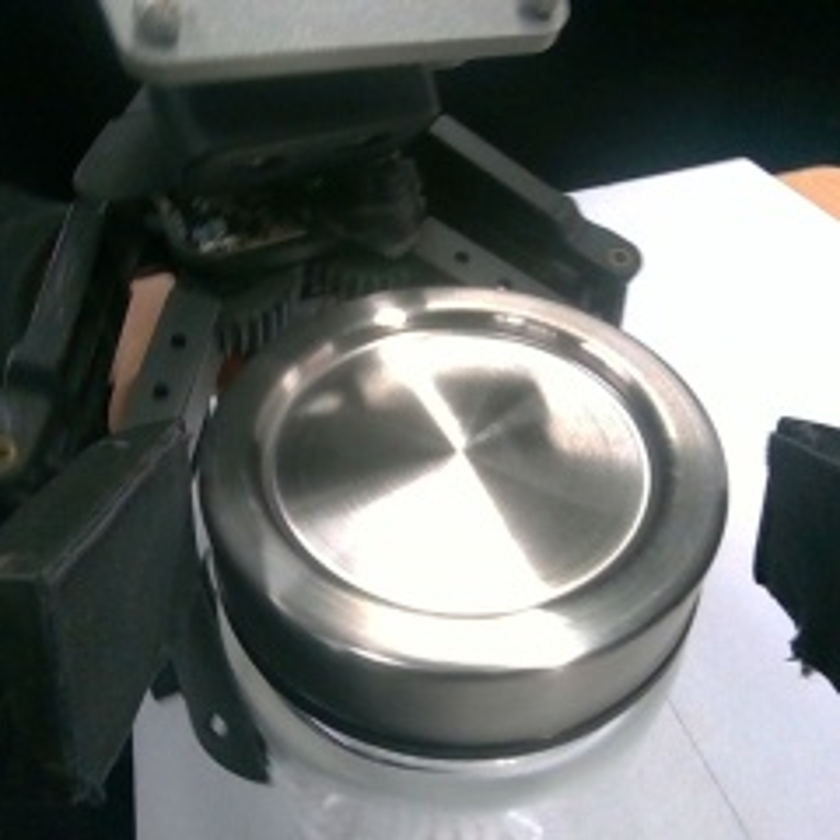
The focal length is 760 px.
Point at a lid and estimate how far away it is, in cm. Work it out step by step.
Location: (463, 463)
Edges: (462, 292), (462, 750)
Size in the image = 750 - 292 = 458 px
Actual size ≈ 7.3 cm
Distance = focal length · actual size / size in the image = 760 · 7.3 / 458 = 12.1 cm
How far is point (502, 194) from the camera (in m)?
0.157
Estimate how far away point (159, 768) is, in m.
0.283
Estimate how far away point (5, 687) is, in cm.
6.4
